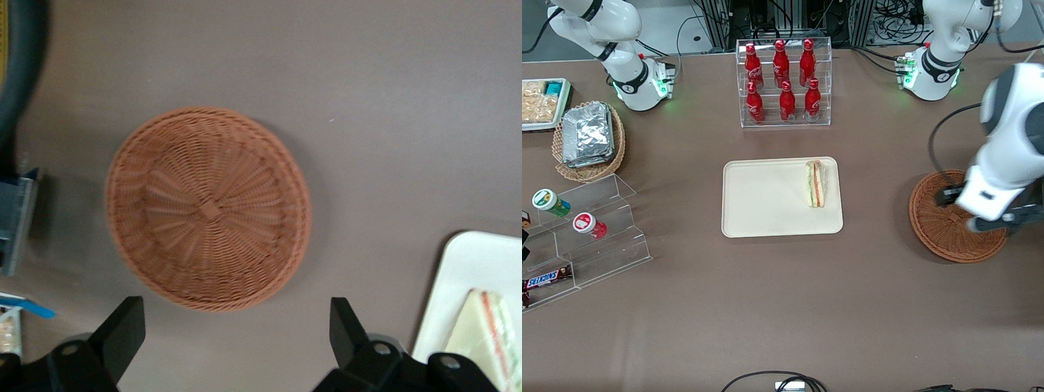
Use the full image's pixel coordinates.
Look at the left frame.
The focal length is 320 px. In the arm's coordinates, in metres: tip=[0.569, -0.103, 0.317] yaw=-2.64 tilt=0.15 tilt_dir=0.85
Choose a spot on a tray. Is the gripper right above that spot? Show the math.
Tray: at (466, 269)
Going straight down, the gripper lands at: (282, 193)
Gap right in the image ≈ 0.263 m
Gap up in the image ≈ -0.113 m
Image right, in the arm's axes = (cos(yaw), sin(yaw)) = (cos(-2.64), sin(-2.64)) = (-0.877, -0.481)
Image up, in the arm's axes = (-sin(yaw), cos(yaw)) = (0.481, -0.877)
Move = gap right × image right + gap up × image up = 0.263 × (-0.877, -0.481) + (-0.113) × (0.481, -0.877) = (-0.285, -0.027) m
New position = tip + move = (0.569, -0.103) + (-0.285, -0.027) = (0.284, -0.130) m
Distance to move = √((-0.285)² + (-0.027)²) = 0.286 m
Lined up (within 0.02 m)? 0.286 ≥ 0.02, so no
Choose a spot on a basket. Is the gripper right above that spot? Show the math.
Basket: at (208, 207)
Going straight down, the gripper lands at: (282, 193)
Gap right in the image ≈ -0.111 m
Gap up in the image ≈ -0.025 m
Image right, in the arm's axes = (cos(yaw), sin(yaw)) = (cos(-2.64), sin(-2.64)) = (-0.877, -0.481)
Image up, in the arm's axes = (-sin(yaw), cos(yaw)) = (0.481, -0.877)
Move = gap right × image right + gap up × image up = -0.111 × (-0.877, -0.481) + (-0.025) × (0.481, -0.877) = (0.085, 0.075) m
New position = tip + move = (0.569, -0.103) + (0.085, 0.075) = (0.654, -0.028) m
Distance to move = √(0.085² + 0.075²) = 0.113 m
Lined up (within 0.02 m)? 0.113 ≥ 0.02, so no
